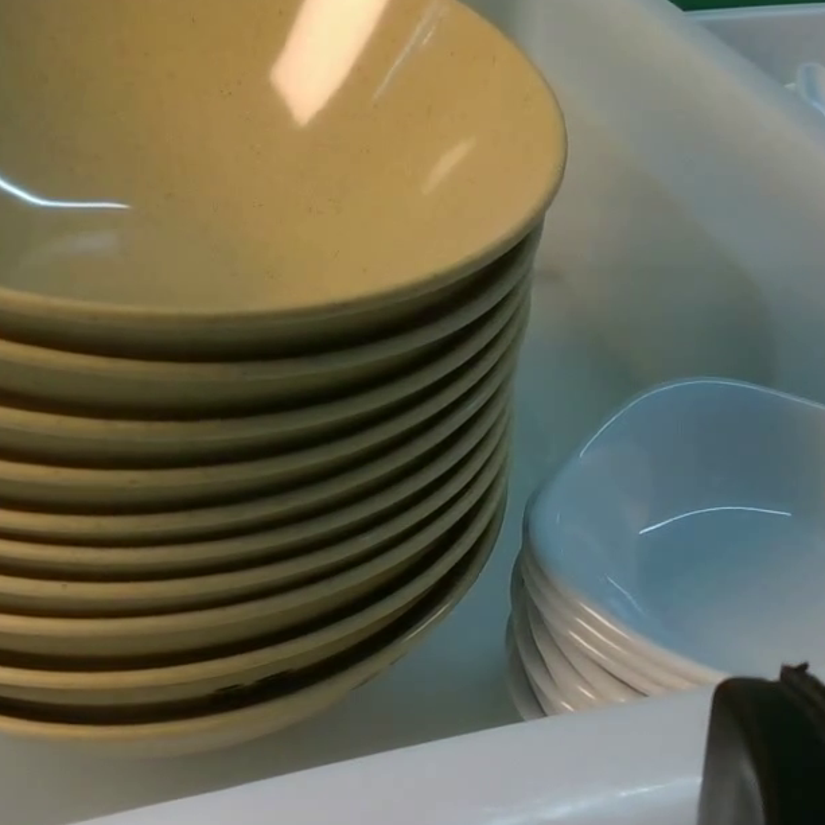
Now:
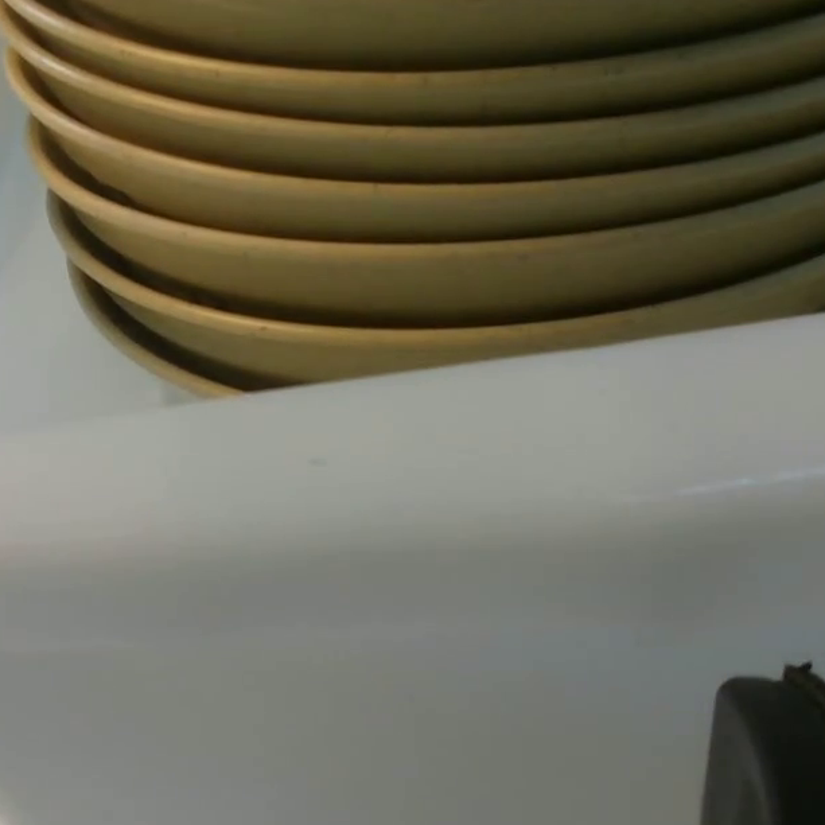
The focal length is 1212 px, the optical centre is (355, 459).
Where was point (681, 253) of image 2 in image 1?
[299, 609]
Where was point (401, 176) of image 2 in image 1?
[99, 575]
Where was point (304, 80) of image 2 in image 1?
[26, 522]
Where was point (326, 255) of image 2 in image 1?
[46, 627]
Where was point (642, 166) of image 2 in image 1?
[268, 558]
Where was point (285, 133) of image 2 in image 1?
[12, 553]
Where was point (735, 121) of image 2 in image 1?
[327, 530]
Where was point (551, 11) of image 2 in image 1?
[197, 485]
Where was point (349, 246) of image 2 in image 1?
[63, 621]
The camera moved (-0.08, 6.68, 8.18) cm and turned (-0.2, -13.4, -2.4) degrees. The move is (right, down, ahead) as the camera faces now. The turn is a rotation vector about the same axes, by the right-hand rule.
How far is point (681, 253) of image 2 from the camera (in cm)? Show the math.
Match in image 1: (299, 609)
Lens distortion: small
Without the rotation = (299, 609) rotated by (0.2, 13.4, 2.4) degrees = (579, 611)
Shift in y = 611 - 253 = 358 px
Pixels from centre = 611 - 459 = 152 px
Depth = (focal length * move down - pixels from centre * move ahead) / shift = (1212 * 6.68 - 152 * 8.18) / 358 = (8096.16 - 1243.36) / 358 = 6852.8 / 358 = 19.1 cm
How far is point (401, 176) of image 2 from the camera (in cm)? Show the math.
Match in image 1: (99, 575)
Lens distortion: small
Without the rotation = (99, 575) rotated by (0.2, 13.4, 2.4) degrees = (382, 564)
Shift in y = 564 - 176 = 388 px
Pixels from centre = 564 - 459 = 105 px
Depth = (focal length * move down - pixels from centre * move ahead) / shift = (1212 * 6.68 - 105 * 8.18) / 388 = (8096.16 - 858.9) / 388 = 7237.26 / 388 = 18.7 cm
